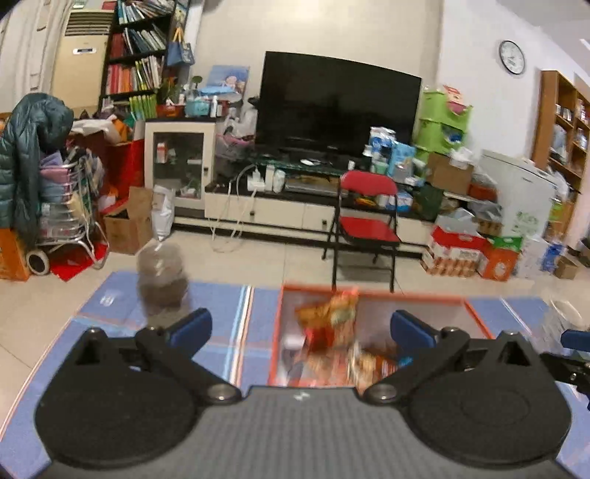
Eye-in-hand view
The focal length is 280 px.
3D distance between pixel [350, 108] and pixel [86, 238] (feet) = 5
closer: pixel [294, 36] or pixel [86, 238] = pixel [86, 238]
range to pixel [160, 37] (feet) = 4
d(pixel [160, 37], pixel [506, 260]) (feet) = 9
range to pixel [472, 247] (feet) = 5
